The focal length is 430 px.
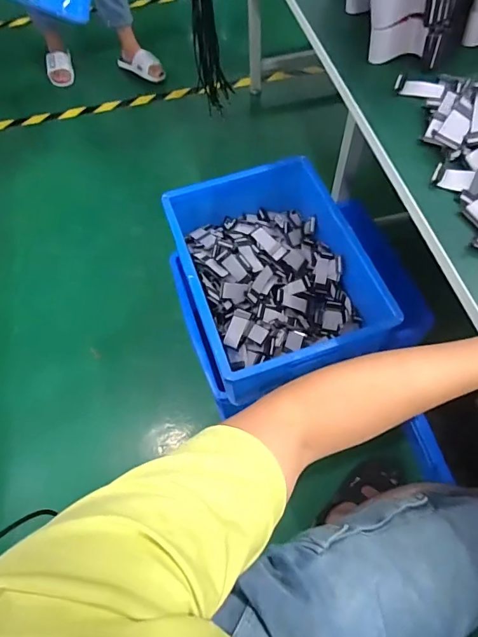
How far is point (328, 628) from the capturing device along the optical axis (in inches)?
16.41

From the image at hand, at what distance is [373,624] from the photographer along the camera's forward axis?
1.455 feet

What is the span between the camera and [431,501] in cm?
59.3

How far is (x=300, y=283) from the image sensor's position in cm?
97.7

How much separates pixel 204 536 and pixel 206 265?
28.19 inches

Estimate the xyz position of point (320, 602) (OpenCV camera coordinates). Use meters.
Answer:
(0.082, 0.287, 0.431)

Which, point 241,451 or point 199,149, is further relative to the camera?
point 199,149

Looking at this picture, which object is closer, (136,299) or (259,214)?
(259,214)

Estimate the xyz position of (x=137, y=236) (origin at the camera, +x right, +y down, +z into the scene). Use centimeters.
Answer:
(-35.7, -28.8, 150.5)

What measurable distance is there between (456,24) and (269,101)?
129.3 centimetres

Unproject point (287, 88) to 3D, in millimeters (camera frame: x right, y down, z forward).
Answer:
(204, -964, 1787)

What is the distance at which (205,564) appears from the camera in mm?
243

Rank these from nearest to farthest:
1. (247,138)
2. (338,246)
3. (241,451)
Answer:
(241,451) → (338,246) → (247,138)

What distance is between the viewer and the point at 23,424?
1.412m

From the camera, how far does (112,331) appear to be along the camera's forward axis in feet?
4.876

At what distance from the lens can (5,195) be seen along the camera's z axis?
1.696 m

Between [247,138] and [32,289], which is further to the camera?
[247,138]

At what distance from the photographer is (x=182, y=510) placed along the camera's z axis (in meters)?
0.248

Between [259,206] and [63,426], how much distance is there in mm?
965

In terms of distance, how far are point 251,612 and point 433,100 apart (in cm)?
69.5

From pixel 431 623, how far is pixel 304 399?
31.7 centimetres

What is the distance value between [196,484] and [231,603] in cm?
27.0

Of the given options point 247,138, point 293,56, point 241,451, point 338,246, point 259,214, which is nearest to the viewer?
point 241,451
